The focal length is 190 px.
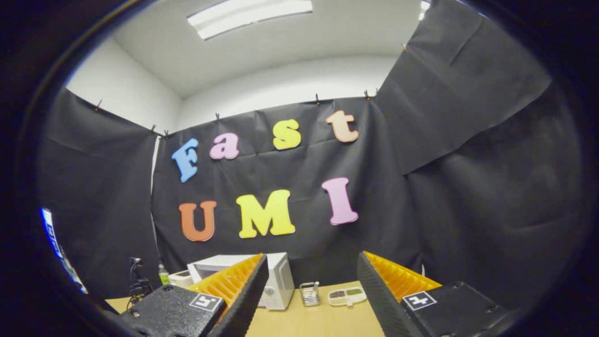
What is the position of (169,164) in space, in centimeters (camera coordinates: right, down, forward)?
(-101.3, -5.7, 116.0)

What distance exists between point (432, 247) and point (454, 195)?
368mm

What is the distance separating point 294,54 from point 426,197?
2.25 m

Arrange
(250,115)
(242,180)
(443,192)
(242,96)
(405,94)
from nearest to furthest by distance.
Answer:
1. (443,192)
2. (405,94)
3. (242,180)
4. (250,115)
5. (242,96)

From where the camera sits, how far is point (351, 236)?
94.0 centimetres

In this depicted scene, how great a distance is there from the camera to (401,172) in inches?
39.04

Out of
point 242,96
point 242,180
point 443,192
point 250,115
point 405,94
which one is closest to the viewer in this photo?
point 443,192

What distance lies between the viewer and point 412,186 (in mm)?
910

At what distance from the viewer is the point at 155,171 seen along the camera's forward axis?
1114mm

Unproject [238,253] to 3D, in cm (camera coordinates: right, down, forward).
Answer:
(-38.2, 57.7, 96.3)

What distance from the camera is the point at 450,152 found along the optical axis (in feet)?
1.94

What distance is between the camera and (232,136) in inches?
49.84

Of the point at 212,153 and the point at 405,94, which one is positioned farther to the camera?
the point at 212,153

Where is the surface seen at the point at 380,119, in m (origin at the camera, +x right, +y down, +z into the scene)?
(0.565, -0.403, 1.171)

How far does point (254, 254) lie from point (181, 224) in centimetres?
56.5

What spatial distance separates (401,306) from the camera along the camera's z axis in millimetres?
57

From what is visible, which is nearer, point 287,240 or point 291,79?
point 287,240

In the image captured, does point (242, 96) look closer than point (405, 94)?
No

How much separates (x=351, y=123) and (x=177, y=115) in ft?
7.06

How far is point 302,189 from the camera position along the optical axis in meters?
1.08

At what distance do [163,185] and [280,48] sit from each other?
2078 millimetres

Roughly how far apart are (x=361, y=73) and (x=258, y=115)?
1376mm

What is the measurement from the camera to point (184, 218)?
39.95 inches
